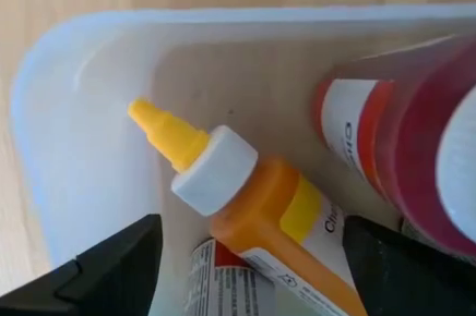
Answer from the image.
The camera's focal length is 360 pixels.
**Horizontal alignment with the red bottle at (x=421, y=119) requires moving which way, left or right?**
right

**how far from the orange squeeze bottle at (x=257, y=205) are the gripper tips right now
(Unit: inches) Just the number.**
0.7

